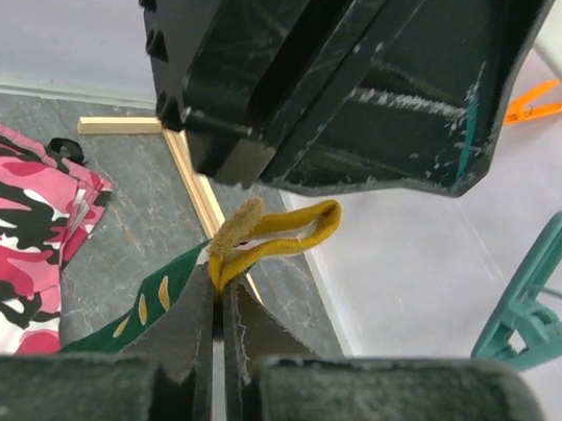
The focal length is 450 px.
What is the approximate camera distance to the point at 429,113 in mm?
103

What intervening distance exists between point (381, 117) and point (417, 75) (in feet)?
0.03

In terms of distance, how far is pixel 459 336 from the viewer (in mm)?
551

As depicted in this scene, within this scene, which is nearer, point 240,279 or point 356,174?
point 356,174

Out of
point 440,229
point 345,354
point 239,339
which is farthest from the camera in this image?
point 345,354

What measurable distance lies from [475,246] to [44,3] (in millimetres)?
629

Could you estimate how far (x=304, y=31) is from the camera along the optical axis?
64mm

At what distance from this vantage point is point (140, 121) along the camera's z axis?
2.146 feet

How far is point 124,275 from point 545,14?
0.51m

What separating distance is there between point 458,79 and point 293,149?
0.04 metres

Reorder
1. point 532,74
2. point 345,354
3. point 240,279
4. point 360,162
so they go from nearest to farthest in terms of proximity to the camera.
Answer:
point 360,162 → point 240,279 → point 532,74 → point 345,354

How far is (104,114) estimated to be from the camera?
2.147 ft

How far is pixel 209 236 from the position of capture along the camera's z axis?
623 mm

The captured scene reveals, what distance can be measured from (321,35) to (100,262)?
51.7cm

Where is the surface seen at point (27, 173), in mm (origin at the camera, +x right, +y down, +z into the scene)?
(-288, -43, 482)

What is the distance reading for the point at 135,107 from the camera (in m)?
0.70

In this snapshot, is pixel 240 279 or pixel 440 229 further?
pixel 440 229

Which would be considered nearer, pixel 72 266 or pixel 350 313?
pixel 72 266

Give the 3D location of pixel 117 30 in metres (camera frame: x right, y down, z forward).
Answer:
(-0.247, -0.272, 0.661)

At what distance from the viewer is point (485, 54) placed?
9.8cm

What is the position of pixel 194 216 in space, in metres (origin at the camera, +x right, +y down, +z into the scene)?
(-0.125, 0.008, 0.637)

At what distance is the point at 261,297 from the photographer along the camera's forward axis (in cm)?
62.3

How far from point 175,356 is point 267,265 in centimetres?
59.0
